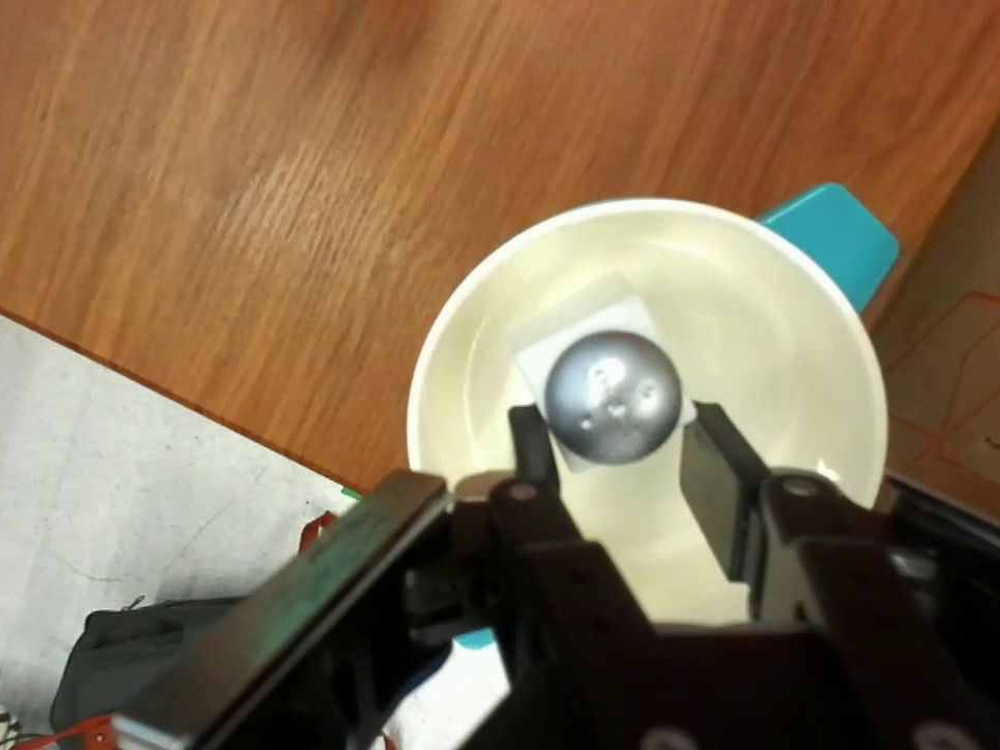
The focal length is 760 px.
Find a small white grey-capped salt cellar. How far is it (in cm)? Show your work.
Pixel: (616, 397)
Opposite edges: (578, 341), (647, 455)
Apparent span = sqrt((647 - 578)^2 + (455 - 341)^2) = 133 px
Actual span: about 2.8 cm
Depth = focal length * actual span / apparent span = 760 * 2.8 / 133 = 16.0 cm
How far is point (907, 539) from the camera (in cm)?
11.8
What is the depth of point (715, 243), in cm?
20.3
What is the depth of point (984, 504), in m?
0.22
